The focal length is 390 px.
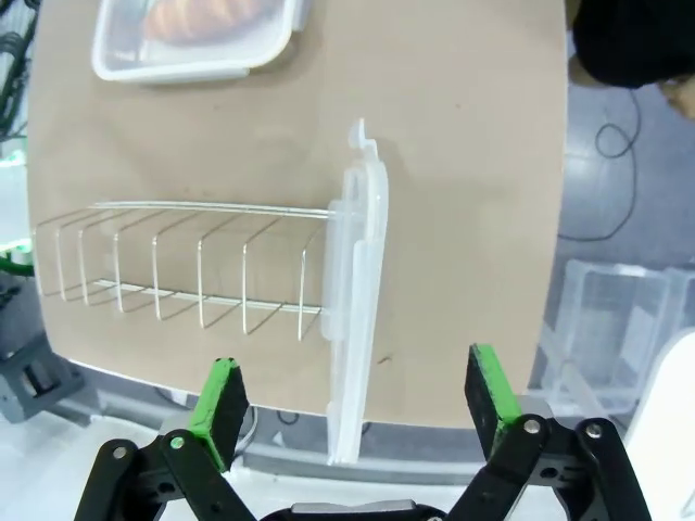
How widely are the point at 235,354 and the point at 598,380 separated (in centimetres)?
137.2

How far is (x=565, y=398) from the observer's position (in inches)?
48.59

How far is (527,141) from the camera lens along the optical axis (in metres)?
0.295

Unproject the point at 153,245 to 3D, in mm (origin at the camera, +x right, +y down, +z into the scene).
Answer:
(-194, -24, 364)

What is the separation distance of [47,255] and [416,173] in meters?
0.452

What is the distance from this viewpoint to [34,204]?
38.5 cm

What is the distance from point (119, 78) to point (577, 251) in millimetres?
1293

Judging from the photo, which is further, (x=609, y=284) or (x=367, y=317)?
(x=609, y=284)

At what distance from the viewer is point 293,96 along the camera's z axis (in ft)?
1.025

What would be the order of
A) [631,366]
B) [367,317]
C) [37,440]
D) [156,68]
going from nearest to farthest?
[367,317] < [156,68] < [631,366] < [37,440]

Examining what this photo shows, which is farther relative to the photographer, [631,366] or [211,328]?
[631,366]

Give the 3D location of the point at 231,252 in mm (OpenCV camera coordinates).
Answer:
(-108, -16, 359)

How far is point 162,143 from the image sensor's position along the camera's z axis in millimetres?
340

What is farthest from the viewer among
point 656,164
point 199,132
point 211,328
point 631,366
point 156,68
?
point 631,366

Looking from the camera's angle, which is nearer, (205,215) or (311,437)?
(205,215)

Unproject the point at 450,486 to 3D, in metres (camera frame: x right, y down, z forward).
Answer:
(0.416, 0.886, 1.415)

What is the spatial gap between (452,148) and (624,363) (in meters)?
1.348

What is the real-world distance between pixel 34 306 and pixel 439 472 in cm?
212.7

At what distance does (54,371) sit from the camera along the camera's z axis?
1598 millimetres

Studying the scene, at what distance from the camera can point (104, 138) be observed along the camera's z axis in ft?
1.138

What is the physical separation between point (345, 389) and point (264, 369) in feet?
0.704

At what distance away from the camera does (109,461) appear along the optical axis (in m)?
0.080

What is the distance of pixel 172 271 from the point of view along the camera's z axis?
0.375 m
